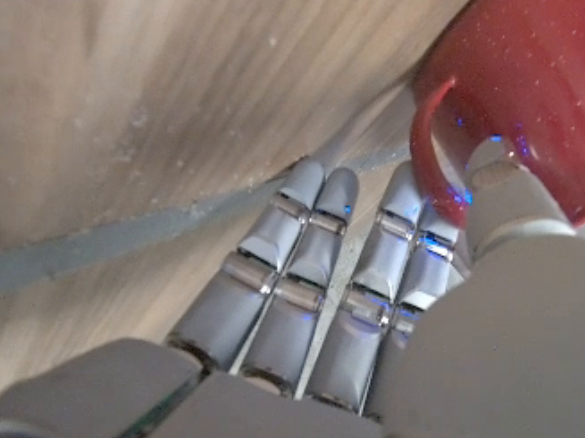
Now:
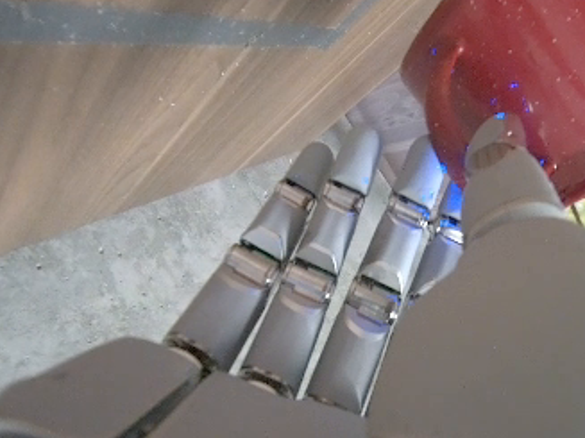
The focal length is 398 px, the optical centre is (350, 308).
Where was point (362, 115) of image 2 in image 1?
hidden
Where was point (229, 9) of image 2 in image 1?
[347, 155]
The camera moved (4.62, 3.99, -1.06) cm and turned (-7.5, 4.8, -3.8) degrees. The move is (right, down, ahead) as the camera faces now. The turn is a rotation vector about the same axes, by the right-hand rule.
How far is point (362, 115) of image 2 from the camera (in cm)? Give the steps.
Same point in image 1: hidden, so can't triangulate
Depth by eye ≈ 57.1 cm
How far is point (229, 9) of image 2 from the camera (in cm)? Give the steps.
Same point in image 1: (347, 155)
Lens distortion: small, but non-square pixels can throw off triangulation
Depth by eye ≈ 19.1 cm
